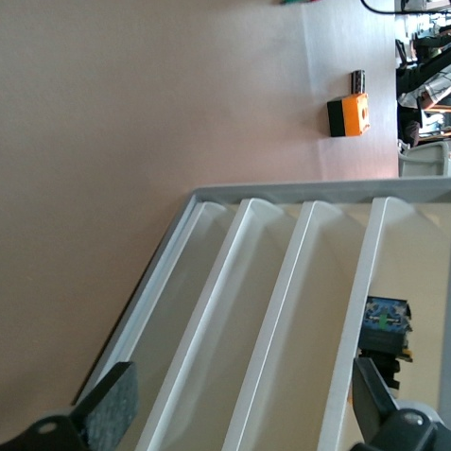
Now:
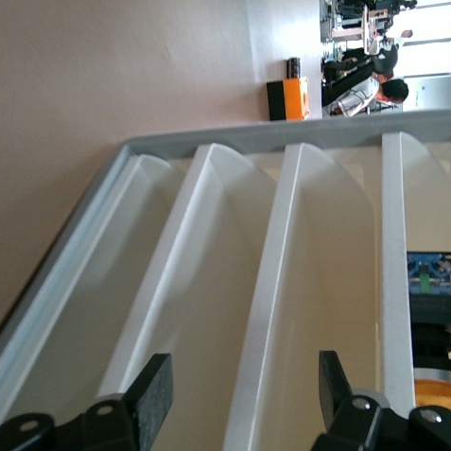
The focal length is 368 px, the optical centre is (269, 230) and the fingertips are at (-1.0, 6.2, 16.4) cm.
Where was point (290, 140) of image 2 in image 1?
[307, 197]
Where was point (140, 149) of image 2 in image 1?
[204, 197]
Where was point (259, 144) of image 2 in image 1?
[286, 198]
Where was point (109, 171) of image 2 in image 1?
[180, 218]
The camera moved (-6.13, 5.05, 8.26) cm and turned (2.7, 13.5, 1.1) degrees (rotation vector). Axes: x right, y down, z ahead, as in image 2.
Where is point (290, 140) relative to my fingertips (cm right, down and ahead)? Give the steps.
Same point in image 1: (307, 197)
Lens distortion: small
Corrected for the turn = (307, 197) rotated by (-2.7, -13.5, -1.1) degrees = (219, 215)
Shift in y = 215 - 140 = 75 px
Pixels from centre = 215 - 230 = -15 px
Depth = (focal length * move down - pixels from centre * move ahead) / shift = (368 * 5.05 - (-15) * 8.26) / 75 = (1858.4 - (-123.9)) / 75 = 1982.3 / 75 = 26.4 cm
Right of the camera = (x - centre x) * depth / focal length = (290 - 269) * 26.4 / 368 = 1.5 cm
Down from the camera = (y - centre y) * depth / focal length = (140 - 230) * 26.4 / 368 = -6.5 cm
Offset = (right, down, depth) - fingertips = (1.5, -6.5, 26.4) - (-1.0, 6.2, 16.4) = (2.5, -12.7, 10.0) cm
Would the fingertips close on that exact spot? no
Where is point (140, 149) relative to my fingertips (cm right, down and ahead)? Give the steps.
Same point in image 1: (204, 197)
Lens distortion: small
Corrected for the turn = (204, 197) rotated by (-2.7, -13.5, -1.1) degrees = (109, 215)
Shift in y = 215 - 149 = 66 px
Pixels from centre = 215 - 230 = -15 px
Depth = (focal length * move down - pixels from centre * move ahead) / shift = (368 * 5.05 - (-15) * 8.26) / 66 = (1858.4 - (-123.9)) / 66 = 1982.3 / 66 = 30.0 cm
Right of the camera = (x - centre x) * depth / focal length = (140 - 269) * 30.0 / 368 = -10.5 cm
Down from the camera = (y - centre y) * depth / focal length = (149 - 230) * 30.0 / 368 = -6.6 cm
Offset = (right, down, depth) - fingertips = (-10.5, -6.6, 30.0) - (-1.0, 6.2, 16.4) = (-9.5, -12.8, 13.6) cm
Would the fingertips close on that exact spot? no
